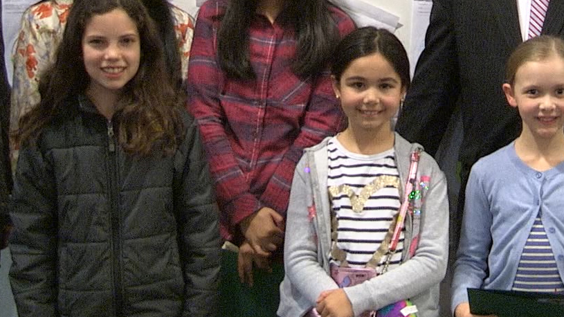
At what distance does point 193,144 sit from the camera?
2.09 m

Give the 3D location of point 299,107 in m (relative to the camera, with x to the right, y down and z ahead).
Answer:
(0.04, -0.12, 2.21)

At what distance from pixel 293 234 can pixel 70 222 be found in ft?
1.56

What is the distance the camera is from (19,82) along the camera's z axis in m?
2.27

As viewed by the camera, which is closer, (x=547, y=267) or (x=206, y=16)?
(x=547, y=267)

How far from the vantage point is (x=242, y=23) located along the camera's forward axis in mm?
2239

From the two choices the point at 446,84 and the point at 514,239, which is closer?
the point at 514,239

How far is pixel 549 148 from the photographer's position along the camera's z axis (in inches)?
76.9

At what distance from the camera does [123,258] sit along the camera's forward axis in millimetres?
2021

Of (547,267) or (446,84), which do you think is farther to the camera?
(446,84)

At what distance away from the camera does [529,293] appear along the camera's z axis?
1765mm

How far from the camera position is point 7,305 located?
266 centimetres

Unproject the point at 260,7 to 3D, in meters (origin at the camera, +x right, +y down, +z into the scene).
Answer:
(-0.05, -0.37, 2.29)

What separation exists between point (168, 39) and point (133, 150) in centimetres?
38

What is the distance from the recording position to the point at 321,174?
6.66 feet

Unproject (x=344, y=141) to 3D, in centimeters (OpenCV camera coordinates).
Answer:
(14, -4, 206)

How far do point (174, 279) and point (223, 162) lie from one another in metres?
0.30

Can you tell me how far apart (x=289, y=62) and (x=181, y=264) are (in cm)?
54

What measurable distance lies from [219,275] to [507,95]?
76 centimetres

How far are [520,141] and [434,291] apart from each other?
1.25 ft

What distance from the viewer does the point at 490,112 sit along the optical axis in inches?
84.6
